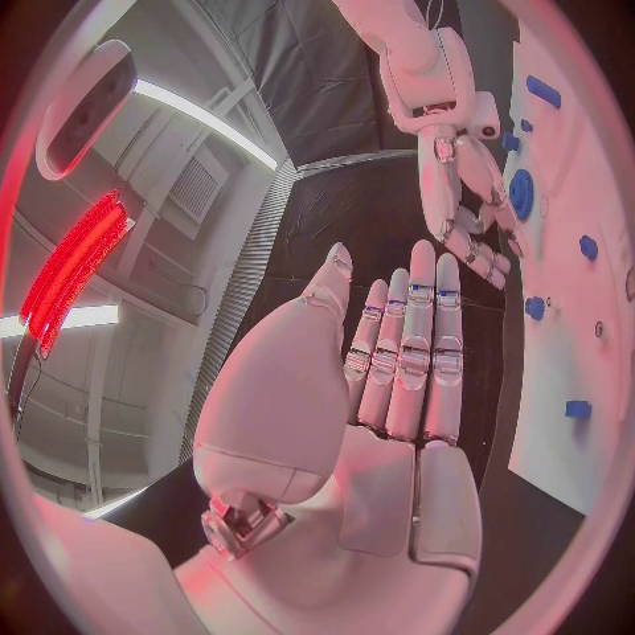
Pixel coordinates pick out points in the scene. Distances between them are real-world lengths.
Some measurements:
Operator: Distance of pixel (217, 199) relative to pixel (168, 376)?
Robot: 5.2 feet.
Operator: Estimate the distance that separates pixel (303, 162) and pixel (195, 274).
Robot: 4.5 feet.
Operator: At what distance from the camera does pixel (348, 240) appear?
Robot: 3.0 feet.
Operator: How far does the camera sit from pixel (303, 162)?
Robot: 4.1 feet.
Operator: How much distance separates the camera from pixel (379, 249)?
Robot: 2.7 feet.
